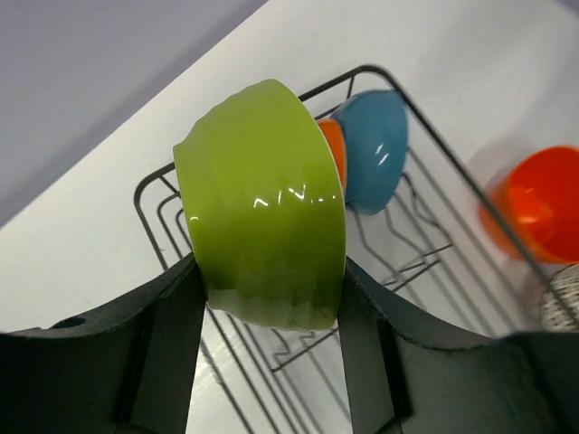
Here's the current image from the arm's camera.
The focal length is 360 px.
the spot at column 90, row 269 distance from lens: 0.37 meters
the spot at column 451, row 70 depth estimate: 0.45 meters
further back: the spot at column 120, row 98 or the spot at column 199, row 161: the spot at column 120, row 98
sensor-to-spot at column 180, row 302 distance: 0.11 meters
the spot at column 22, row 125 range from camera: 0.33 meters
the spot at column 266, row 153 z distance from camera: 0.11 meters
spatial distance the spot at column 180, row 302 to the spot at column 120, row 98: 0.38 meters
